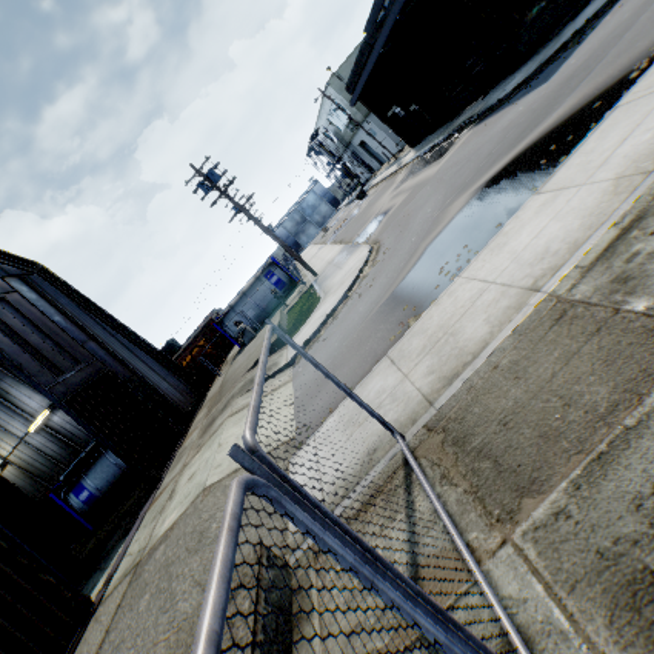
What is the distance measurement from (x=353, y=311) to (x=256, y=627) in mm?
10694

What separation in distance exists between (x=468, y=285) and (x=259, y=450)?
648 cm

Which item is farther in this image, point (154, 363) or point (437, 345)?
point (154, 363)

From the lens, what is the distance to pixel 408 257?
46.0 feet

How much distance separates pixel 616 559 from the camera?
3184 millimetres

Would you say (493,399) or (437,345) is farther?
(437,345)

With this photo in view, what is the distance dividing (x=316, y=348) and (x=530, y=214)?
8510 mm

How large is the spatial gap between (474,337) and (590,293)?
1629 millimetres

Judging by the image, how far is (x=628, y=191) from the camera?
6136 mm

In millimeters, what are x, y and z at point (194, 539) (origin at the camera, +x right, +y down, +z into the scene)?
(-2355, 3693, 8733)

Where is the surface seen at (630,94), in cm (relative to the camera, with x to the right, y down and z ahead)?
(488, -382, 838)

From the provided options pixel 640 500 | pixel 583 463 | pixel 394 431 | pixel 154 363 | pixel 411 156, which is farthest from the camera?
pixel 411 156

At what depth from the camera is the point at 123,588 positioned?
10.2m

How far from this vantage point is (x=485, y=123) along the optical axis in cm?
1966

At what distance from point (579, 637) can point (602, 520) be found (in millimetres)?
713

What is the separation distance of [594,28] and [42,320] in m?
22.3

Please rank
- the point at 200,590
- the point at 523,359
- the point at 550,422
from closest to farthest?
the point at 550,422 < the point at 523,359 < the point at 200,590

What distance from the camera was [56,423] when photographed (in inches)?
1019

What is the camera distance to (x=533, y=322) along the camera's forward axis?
5784 mm

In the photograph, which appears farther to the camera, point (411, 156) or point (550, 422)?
point (411, 156)

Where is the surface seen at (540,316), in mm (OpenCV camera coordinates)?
(2316, -148, 5743)

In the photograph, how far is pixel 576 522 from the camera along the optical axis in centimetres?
356

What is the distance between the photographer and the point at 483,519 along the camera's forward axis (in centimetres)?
425
